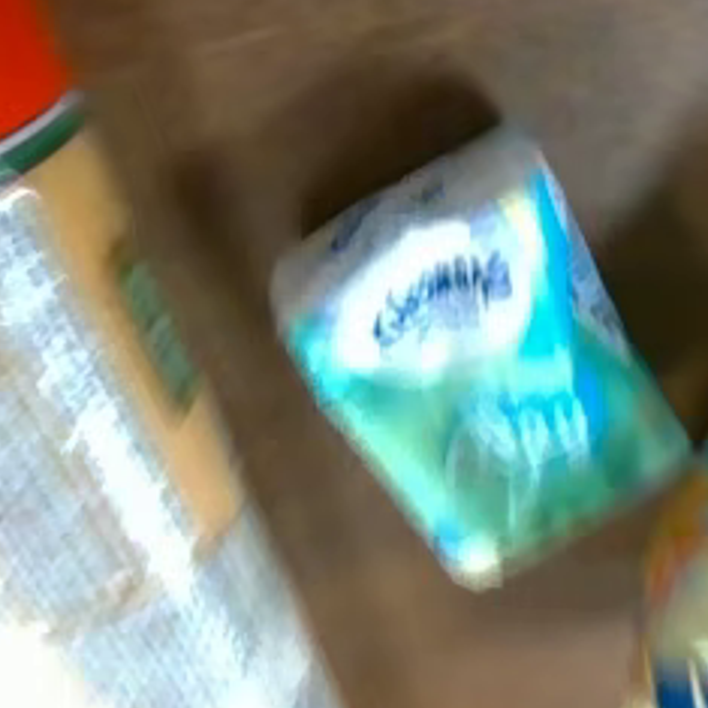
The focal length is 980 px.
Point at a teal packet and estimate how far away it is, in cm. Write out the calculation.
Position in the image: (444, 311)
Edge pixels: (350, 438), (604, 293)
Span in pixels = sqrt((604 - 350)^2 + (438 - 293)^2) = 292 px
Actual span: about 5.3 cm
Depth = focal length * actual span / span in pixels = 980 * 5.3 / 292 = 17.8 cm
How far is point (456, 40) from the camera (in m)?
0.17
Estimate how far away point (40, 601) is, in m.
0.18
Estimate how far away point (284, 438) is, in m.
0.21
